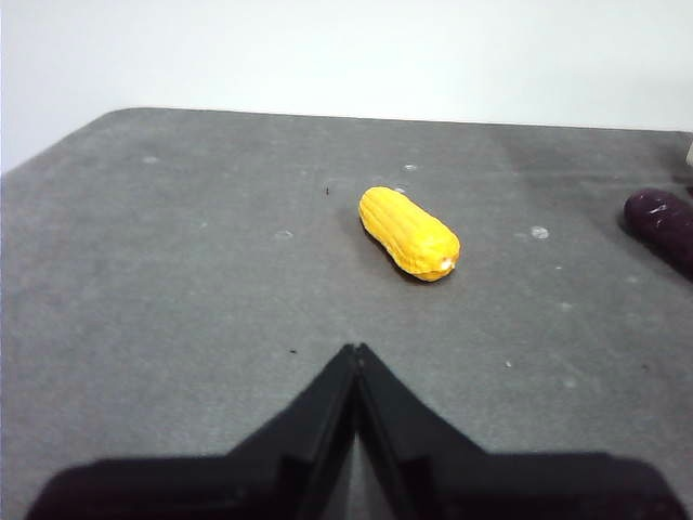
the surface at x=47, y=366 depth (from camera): 29.2 cm.
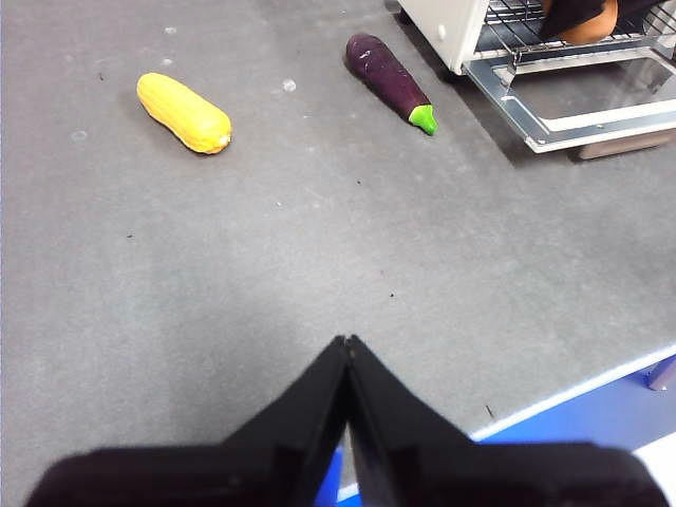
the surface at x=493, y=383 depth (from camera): 36.6 cm.
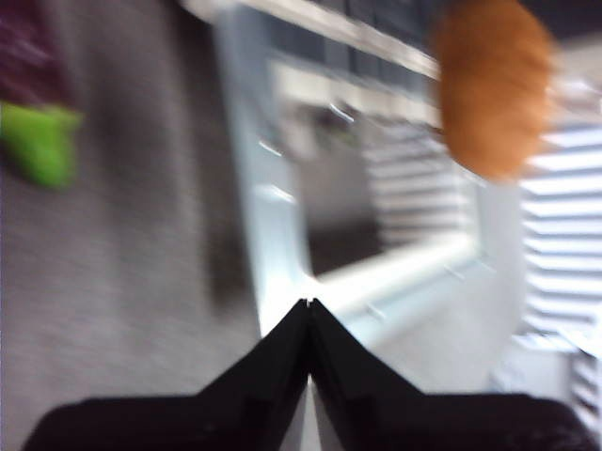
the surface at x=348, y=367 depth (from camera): 8.8 cm.
